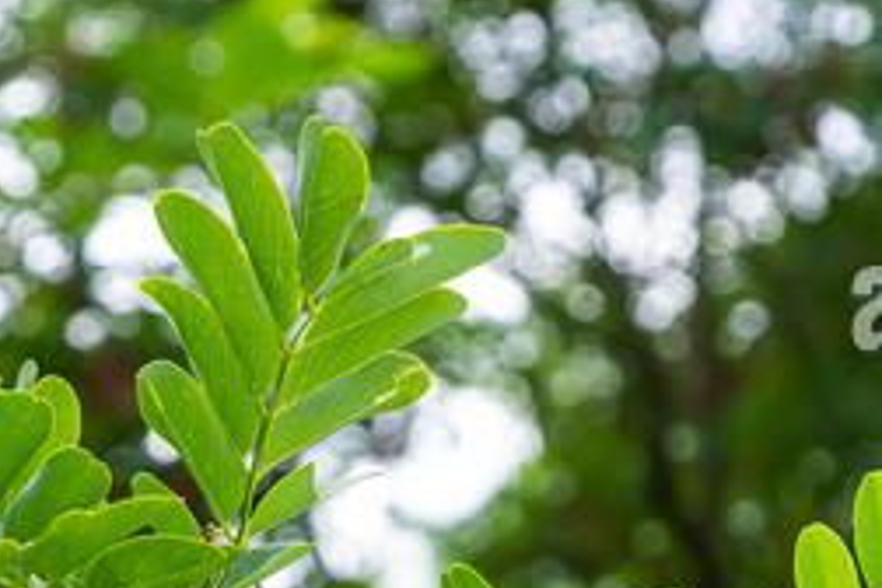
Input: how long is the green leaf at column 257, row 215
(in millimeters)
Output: Around 35 millimetres
